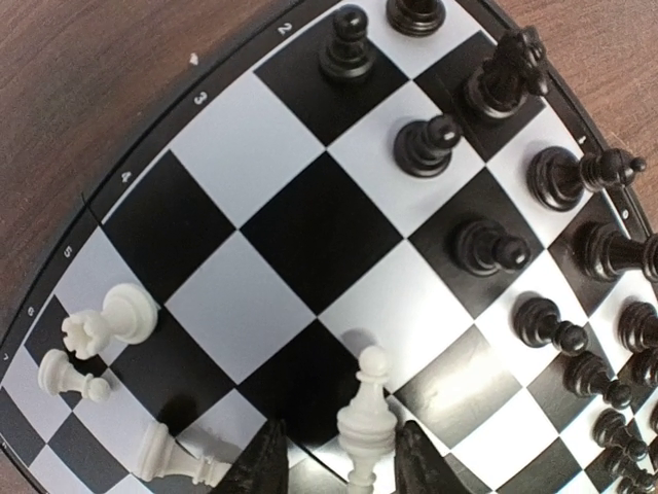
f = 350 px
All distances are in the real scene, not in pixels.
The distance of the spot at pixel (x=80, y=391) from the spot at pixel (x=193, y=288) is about 0.056 meters.
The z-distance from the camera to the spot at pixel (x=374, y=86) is 0.087 meters.
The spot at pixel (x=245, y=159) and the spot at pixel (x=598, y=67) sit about 0.146 meters from each other.
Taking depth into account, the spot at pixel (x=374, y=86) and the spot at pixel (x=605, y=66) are 0.112 meters apart.
